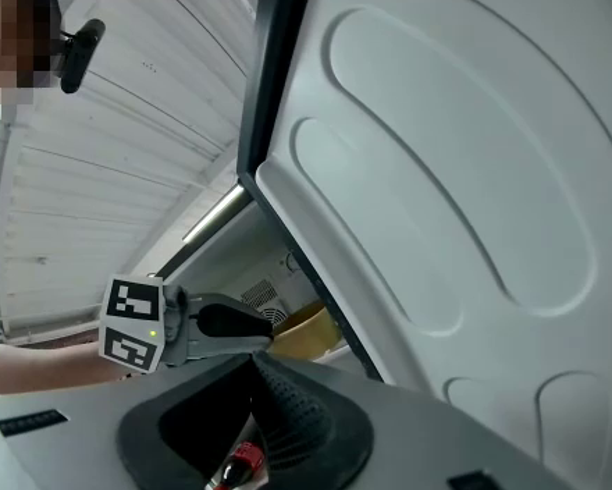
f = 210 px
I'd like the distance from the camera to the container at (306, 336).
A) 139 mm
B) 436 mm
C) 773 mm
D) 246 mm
D) 246 mm

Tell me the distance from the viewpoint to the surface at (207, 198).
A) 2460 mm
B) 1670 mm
A) 2460 mm

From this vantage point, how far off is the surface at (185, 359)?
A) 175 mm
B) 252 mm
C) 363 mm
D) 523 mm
A) 175 mm

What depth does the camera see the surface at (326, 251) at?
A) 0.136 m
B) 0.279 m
A) 0.136 m

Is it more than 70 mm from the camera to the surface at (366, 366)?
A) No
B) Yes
B) Yes

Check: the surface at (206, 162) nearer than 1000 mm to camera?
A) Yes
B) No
B) No

